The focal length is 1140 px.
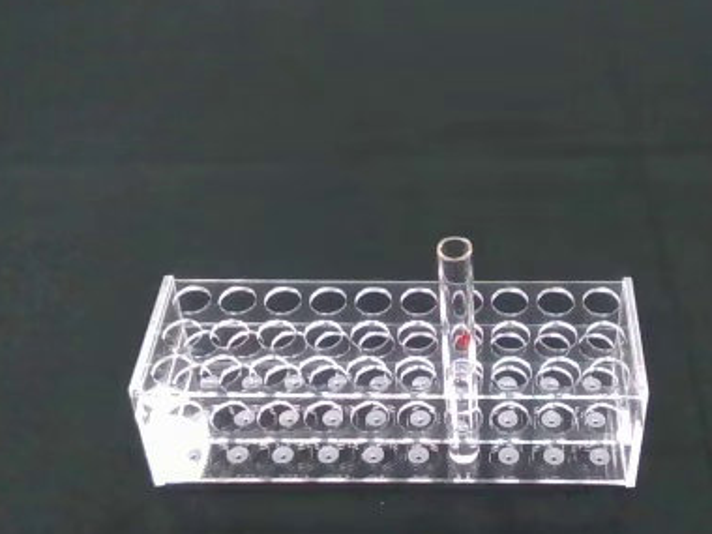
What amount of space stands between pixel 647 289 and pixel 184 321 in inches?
11.06

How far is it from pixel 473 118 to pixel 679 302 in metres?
0.228

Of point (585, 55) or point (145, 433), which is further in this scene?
point (585, 55)

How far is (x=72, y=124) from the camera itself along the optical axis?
858 mm

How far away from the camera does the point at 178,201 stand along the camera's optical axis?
30.93 inches

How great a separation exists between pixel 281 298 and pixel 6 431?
0.168 metres

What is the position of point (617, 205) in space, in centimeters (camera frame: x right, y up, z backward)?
(17.5, 4.1, -75.6)

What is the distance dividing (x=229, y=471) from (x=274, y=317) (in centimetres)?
8.3

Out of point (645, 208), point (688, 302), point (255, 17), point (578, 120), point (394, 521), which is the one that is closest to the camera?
point (394, 521)

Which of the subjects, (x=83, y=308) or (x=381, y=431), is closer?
(x=381, y=431)

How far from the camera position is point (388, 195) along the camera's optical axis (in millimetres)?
778

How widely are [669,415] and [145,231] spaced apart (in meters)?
0.356

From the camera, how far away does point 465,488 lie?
600 millimetres

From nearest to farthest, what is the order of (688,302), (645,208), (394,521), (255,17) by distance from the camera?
(394,521)
(688,302)
(645,208)
(255,17)

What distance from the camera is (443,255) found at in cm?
50.4

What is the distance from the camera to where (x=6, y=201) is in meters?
0.797

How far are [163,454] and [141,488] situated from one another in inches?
0.84

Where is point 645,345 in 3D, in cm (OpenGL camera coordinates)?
(16.9, -4.6, -66.3)

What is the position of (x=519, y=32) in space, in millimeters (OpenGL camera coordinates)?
(133, 192, -919)

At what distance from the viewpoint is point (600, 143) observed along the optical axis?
80.6 centimetres

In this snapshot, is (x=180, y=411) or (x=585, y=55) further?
(x=585, y=55)

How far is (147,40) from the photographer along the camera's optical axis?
936mm

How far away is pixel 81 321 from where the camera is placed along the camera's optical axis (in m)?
0.708
